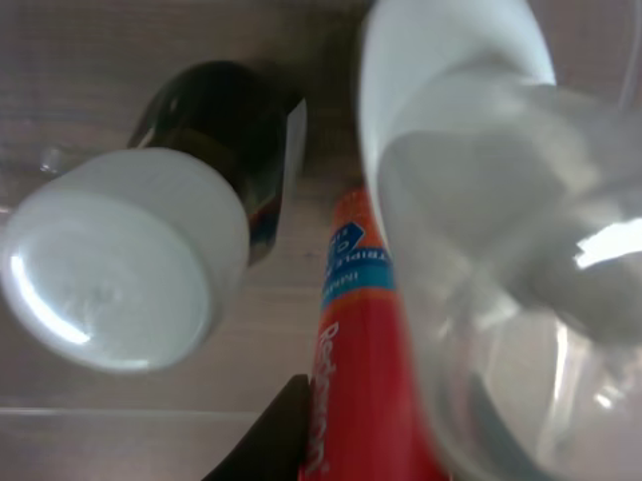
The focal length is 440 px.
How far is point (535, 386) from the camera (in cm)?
22.4
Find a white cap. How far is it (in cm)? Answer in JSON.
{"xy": [125, 249], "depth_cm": 5.6}
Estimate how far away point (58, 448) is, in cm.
22.9
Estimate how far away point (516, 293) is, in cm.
20.2
